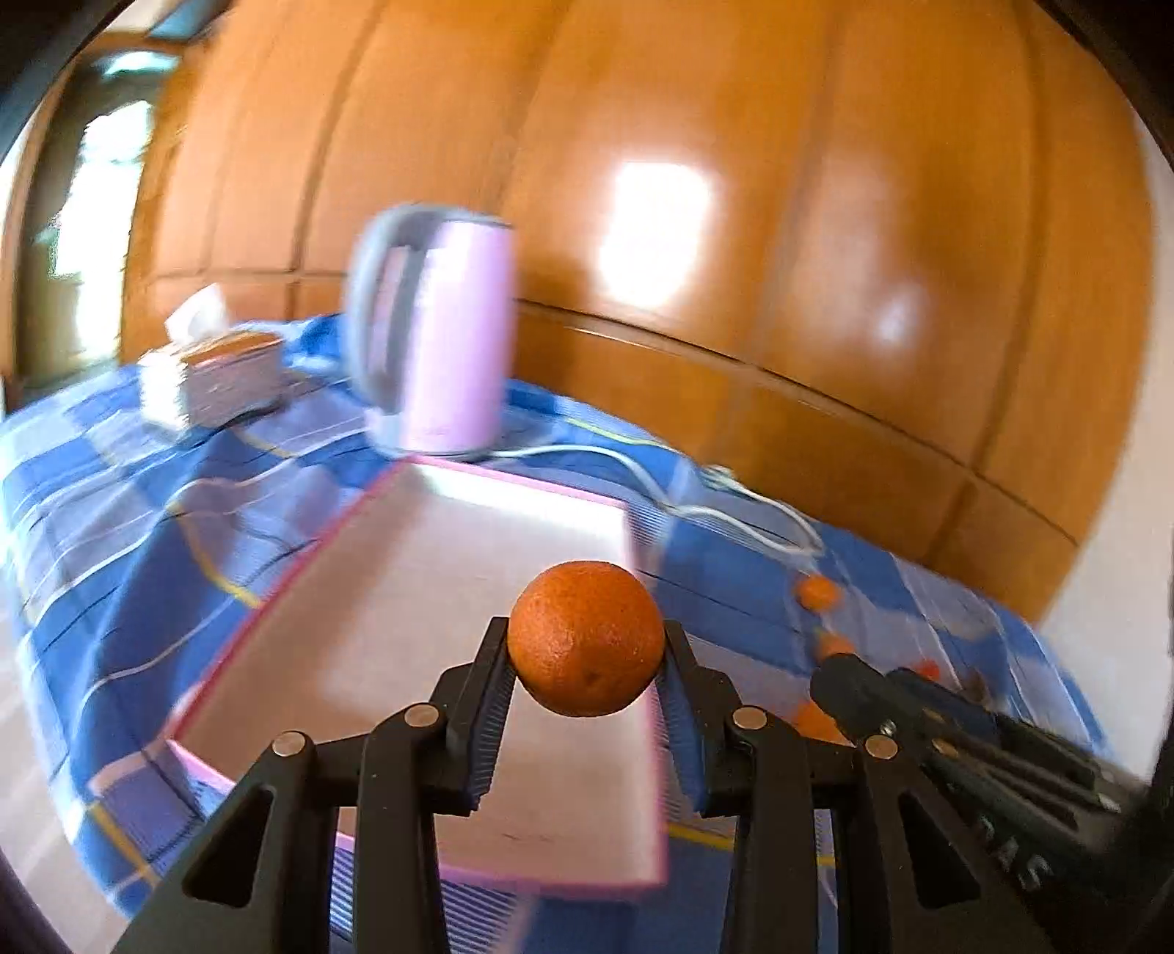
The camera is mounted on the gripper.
Give the pink kettle's coordinates in the camera frame, in m, with axes x right, y down, z forward.
Answer: -0.134, -0.170, 0.352
